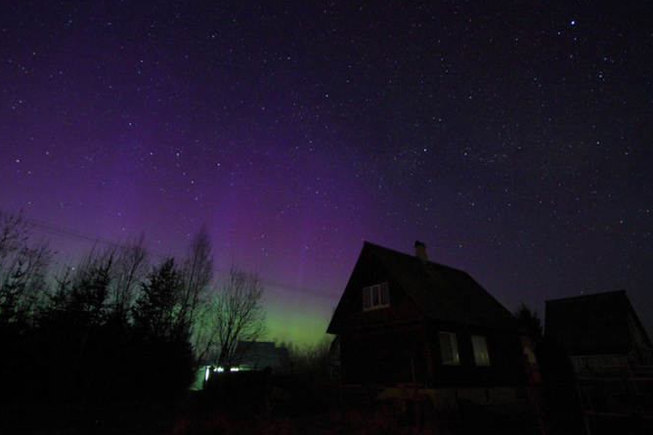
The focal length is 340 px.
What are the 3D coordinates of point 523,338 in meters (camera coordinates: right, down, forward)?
(14.14, 8.72, 24.87)

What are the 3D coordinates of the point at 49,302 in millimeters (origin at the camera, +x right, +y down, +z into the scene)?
(-18818, 5788, 22993)

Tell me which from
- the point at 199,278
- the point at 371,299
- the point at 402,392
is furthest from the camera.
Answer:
the point at 199,278

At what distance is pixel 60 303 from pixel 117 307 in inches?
139

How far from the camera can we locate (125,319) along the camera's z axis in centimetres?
2524

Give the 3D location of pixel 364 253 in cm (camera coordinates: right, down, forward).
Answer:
(263, 255, 2398)

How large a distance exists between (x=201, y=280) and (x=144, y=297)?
530 cm

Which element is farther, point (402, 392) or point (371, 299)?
point (371, 299)

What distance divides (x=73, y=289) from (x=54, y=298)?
1192 millimetres

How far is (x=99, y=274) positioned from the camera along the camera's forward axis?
24.8 metres

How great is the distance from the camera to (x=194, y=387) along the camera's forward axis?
1469 inches

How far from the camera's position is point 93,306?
23.8m

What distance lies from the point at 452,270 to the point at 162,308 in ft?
80.5

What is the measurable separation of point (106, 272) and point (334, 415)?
19842 millimetres

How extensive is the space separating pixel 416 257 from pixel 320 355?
5819 cm

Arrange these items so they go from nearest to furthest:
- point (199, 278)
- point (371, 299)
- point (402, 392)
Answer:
point (402, 392)
point (371, 299)
point (199, 278)

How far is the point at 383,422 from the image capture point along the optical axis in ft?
45.9

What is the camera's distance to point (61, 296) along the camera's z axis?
2273cm

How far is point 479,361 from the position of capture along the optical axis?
20.7m

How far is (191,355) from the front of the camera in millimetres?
29131

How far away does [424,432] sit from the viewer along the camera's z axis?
12960 millimetres
